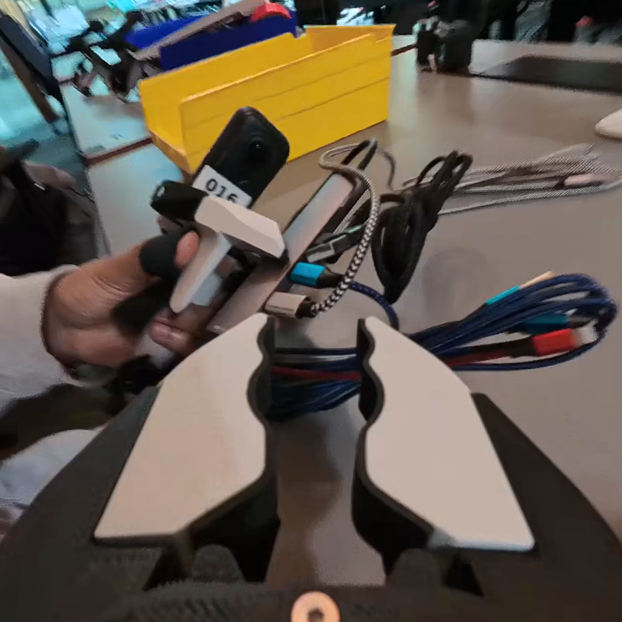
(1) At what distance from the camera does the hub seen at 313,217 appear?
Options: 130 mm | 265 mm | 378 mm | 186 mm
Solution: 186 mm
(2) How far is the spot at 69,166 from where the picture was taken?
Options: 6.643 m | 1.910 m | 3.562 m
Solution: 3.562 m
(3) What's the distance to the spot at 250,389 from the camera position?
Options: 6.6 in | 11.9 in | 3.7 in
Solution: 3.7 in
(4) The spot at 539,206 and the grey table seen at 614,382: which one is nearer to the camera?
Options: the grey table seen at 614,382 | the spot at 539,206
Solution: the grey table seen at 614,382
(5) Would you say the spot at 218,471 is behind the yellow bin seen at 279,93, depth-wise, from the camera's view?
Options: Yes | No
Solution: No
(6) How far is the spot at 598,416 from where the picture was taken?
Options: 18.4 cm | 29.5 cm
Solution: 18.4 cm
